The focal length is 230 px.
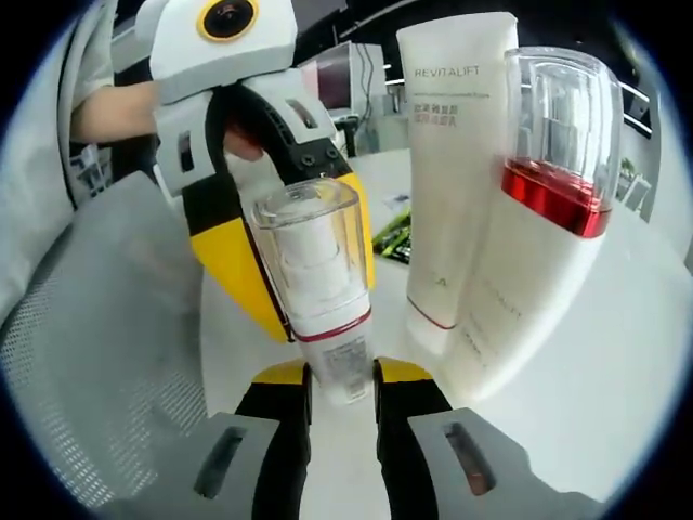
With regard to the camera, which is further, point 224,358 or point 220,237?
point 224,358

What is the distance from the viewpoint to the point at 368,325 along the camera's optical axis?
0.084m

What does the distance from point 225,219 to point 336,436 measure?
4.98 inches

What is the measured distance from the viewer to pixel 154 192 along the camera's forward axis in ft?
0.823

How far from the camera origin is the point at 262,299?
74 millimetres

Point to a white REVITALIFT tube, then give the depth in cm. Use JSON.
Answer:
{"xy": [448, 184], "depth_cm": 8.3}

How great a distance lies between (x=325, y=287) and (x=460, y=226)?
6.2 cm

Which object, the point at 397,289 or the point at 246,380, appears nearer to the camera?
the point at 246,380

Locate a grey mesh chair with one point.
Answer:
(97, 324)

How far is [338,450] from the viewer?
0.320 ft

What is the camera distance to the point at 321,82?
0.606 metres

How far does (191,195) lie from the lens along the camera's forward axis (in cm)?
7.1

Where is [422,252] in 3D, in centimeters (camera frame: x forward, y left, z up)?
(11.4, -4.1, 0.4)

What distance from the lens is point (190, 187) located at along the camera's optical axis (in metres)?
0.071

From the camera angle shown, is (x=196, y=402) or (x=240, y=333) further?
(x=240, y=333)

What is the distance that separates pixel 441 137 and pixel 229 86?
0.357ft

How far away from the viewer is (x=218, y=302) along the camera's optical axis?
0.208 metres

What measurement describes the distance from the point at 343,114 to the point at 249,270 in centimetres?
64.4

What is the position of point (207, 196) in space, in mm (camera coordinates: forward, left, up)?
(72, 50, 24)
